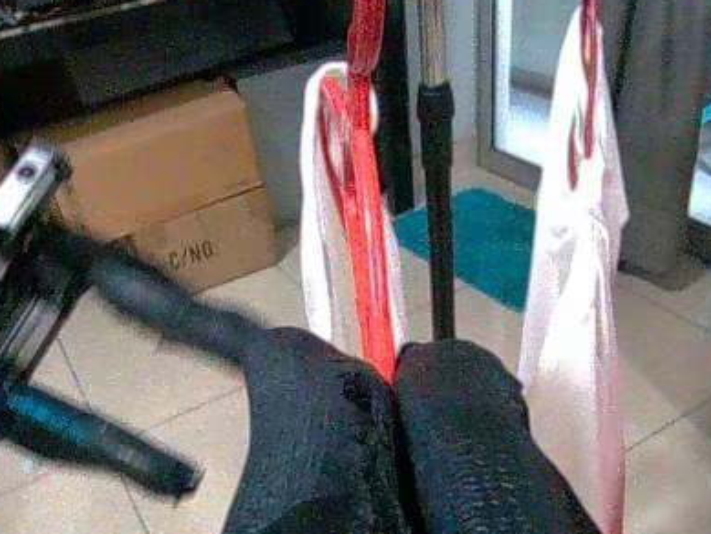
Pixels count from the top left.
Subtracting the depth of the spot at pixel (15,419) from that of the spot at pixel (430,103) gives 49.2 centimeters.
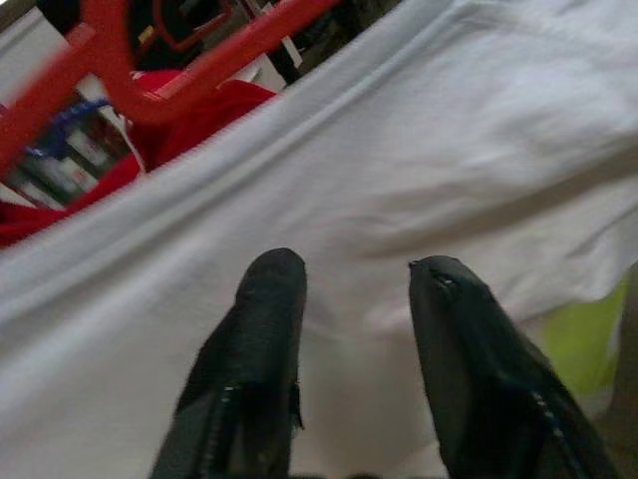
Subtracting the depth of the spot at pixel (184,251) from that of the spot at pixel (438,180) gives 2.1 centimeters.
